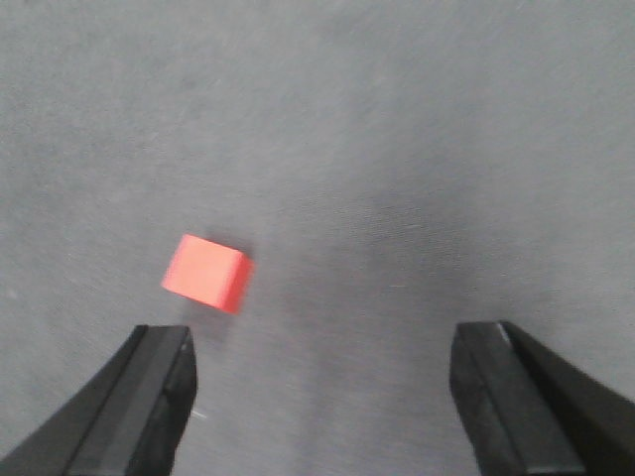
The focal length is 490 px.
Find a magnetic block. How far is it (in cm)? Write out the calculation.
Position in the image: (208, 272)
Edges: (172, 259), (246, 286)
Size in pixels = sqrt((246 - 172)^2 + (286 - 259)^2) = 79 px
True size ≈ 4.8 cm
Depth = focal length * true size / size in pixels = 490 * 4.8 / 79 = 29.8 cm
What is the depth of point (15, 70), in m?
0.390
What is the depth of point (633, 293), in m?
0.287
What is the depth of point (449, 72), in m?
0.352
